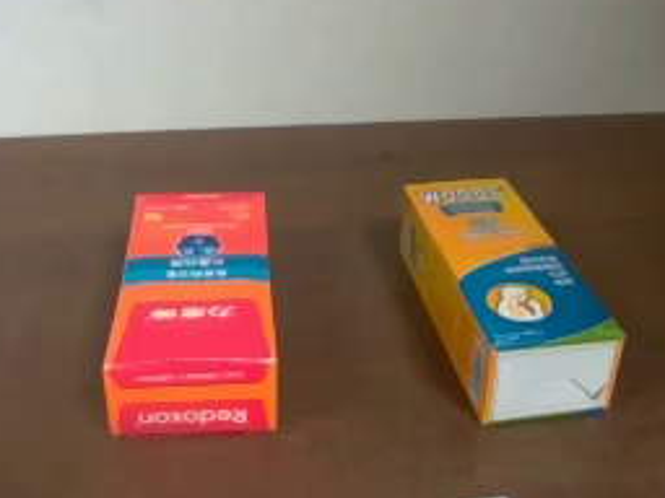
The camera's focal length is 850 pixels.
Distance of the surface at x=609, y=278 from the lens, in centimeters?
Maybe 46 centimeters.

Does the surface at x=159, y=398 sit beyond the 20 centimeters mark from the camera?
Yes.

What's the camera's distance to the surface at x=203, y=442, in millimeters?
346 millimeters or so.

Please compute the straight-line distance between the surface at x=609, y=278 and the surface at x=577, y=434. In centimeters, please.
Estimated: 13 centimeters.

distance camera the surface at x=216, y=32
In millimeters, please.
I'd say 583 millimeters.

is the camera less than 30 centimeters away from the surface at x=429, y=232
No.

